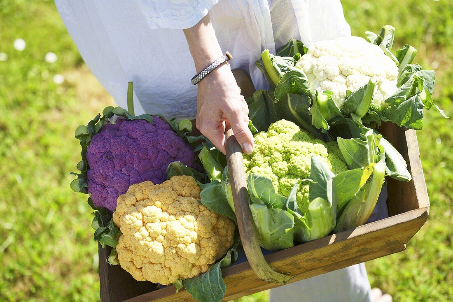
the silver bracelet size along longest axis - 6.6 centimeters
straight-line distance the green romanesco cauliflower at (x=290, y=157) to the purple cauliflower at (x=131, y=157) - 23.5 centimeters
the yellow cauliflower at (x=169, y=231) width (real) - 16.1 centimeters
